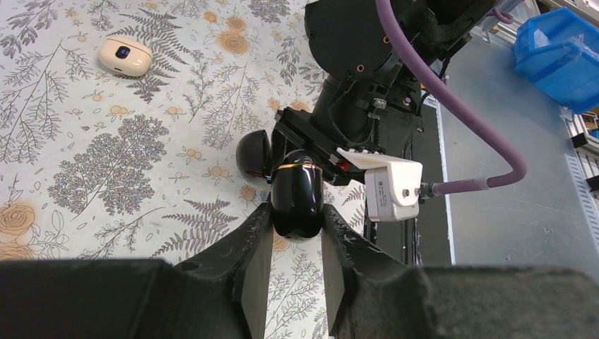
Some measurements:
which one closer to camera, the spot at (x=522, y=251) or the spot at (x=343, y=152)? Reply in plain English.

The spot at (x=343, y=152) is closest.

How far does the spot at (x=419, y=241) lie from the point of view of this shot? Round it. Reply in plain English.

The camera is 41 cm from the spot at (x=419, y=241).

Work out how far the spot at (x=172, y=22) is from the camera's viewpoint. Round it. Reply in plain English.

About 42 cm from the camera.

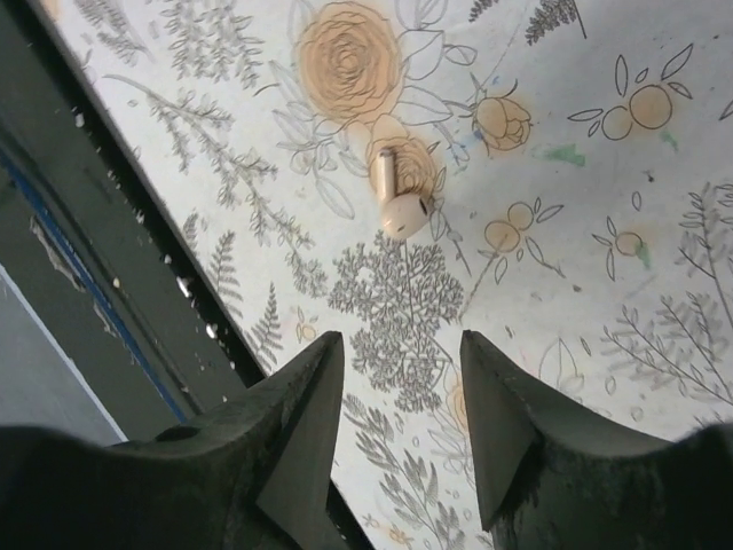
which one closer to camera, the spot at (x=604, y=384) or the spot at (x=702, y=206)? Reply in plain English.

The spot at (x=702, y=206) is closest.

How far does the spot at (x=347, y=319) lie from the point of view of this shot? Round it. Reply in plain English.

The camera is 22 cm from the spot at (x=347, y=319).

Work out how far the spot at (x=728, y=298) is from the camera's viewpoint. Round it. Reply in plain English.

About 15 cm from the camera.

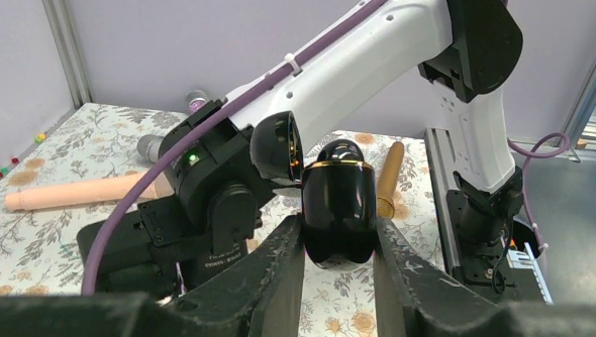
which one closer to camera, the spot at (x=401, y=17) or the spot at (x=283, y=254)? Reply in plain English.

The spot at (x=283, y=254) is closest.

How far does the spot at (x=342, y=322) lie from the point of view of this shot? Round it. Reply in plain English.

The camera is 53 cm from the spot at (x=342, y=322).

Work out how far the spot at (x=59, y=92) is from the camera's viewpoint. Round it. Reply in plain English.

About 91 cm from the camera.

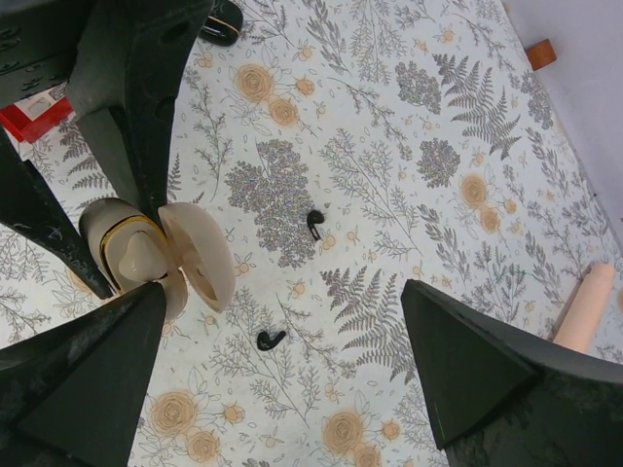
which one closer to camera, the spot at (x=359, y=336) or the spot at (x=468, y=23)? Reply in plain English.

The spot at (x=359, y=336) is closest.

How far does the spot at (x=139, y=243) lie from the point of view of this shot? Round it. Reply in plain English.

The camera is 13 cm from the spot at (x=139, y=243).

Work out how far the spot at (x=437, y=161) is from the camera's viewpoint. Round it. Reply in plain English.

About 50 cm from the camera.

